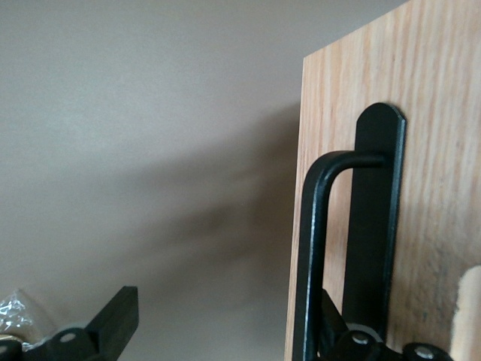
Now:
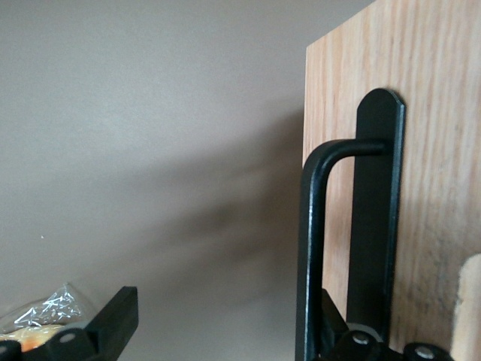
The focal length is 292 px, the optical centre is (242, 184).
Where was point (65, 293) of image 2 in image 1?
[15, 301]
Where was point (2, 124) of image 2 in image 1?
out of view
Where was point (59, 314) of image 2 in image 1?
[7, 323]
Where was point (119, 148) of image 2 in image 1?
[80, 149]
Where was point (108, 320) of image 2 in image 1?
on the gripper
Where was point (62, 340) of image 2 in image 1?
on the gripper
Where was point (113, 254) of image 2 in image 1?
[71, 259]
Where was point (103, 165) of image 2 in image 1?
[63, 166]
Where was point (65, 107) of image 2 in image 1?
[22, 104]
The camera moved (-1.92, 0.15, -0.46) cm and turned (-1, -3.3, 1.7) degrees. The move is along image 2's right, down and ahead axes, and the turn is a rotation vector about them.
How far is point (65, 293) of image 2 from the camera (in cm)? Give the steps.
Match in image 1: (15, 301)
Lens distortion: small
With the camera's turn undone = (15, 301) rotated by (1, 3.3, -1.7) degrees = (46, 297)
Parallax in x = 46 − 65 = -19 px
Pixels from centre = 46 − 242 = -196 px
Depth = (focal length × move right − pixels from centre × move ahead) ÷ parallax = (292 × (-1.92) − (-196) × (-0.46)) ÷ (-19) = (-560.64 − 90.16) ÷ (-19) = -650.8 ÷ (-19) = 34.3 cm
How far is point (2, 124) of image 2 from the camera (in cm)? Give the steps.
Match in image 1: out of view, so can't triangulate
Estimated depth ≈ 30.9 cm
